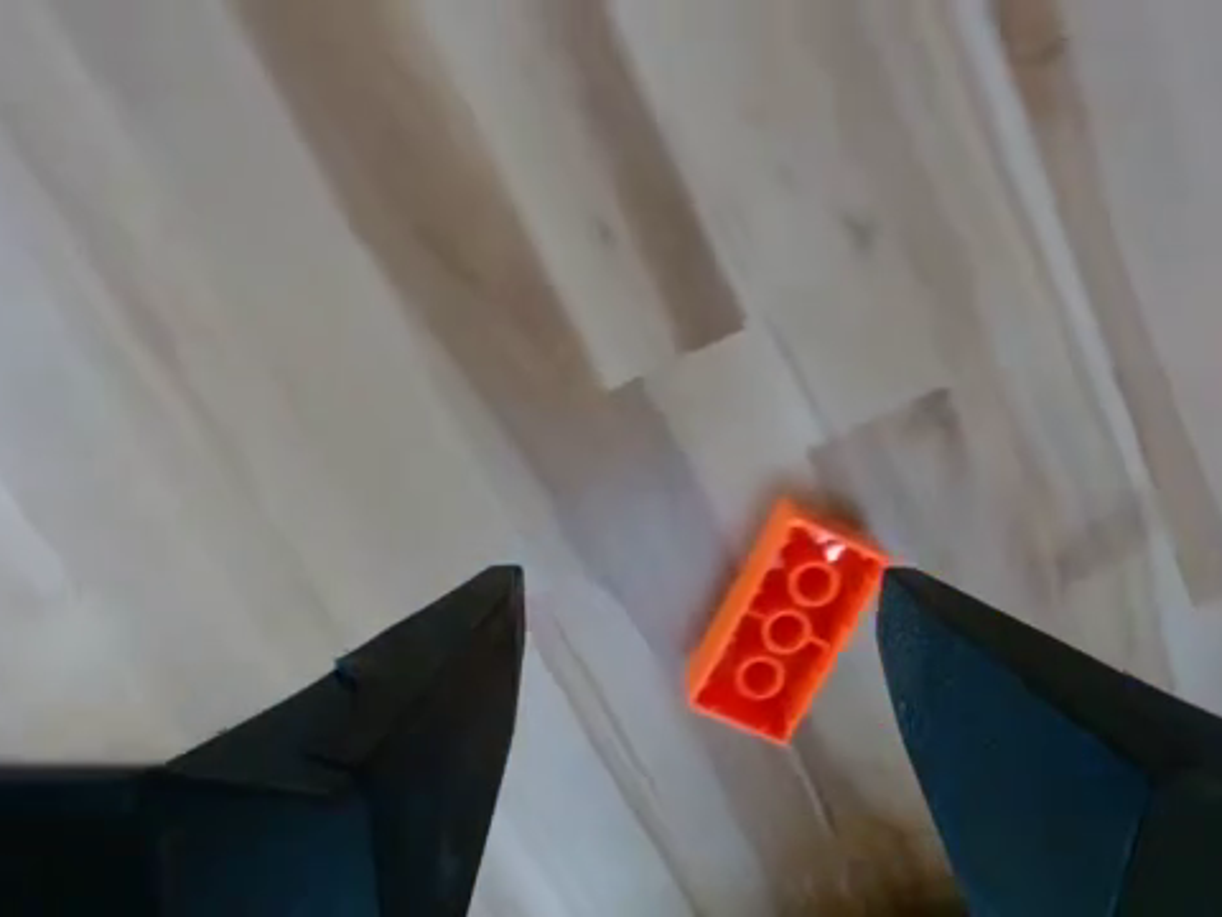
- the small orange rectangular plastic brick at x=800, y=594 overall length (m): 0.06
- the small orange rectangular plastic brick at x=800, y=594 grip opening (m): 0.04
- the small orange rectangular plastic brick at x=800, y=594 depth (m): 0.24
